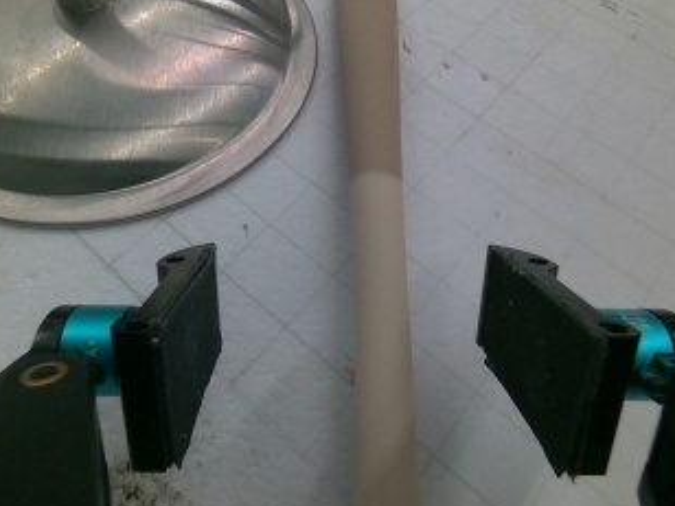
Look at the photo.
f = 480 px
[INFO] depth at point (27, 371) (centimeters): 6
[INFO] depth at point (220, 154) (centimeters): 14
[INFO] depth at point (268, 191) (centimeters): 14
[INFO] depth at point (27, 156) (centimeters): 13
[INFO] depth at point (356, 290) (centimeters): 13
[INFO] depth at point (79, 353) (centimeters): 7
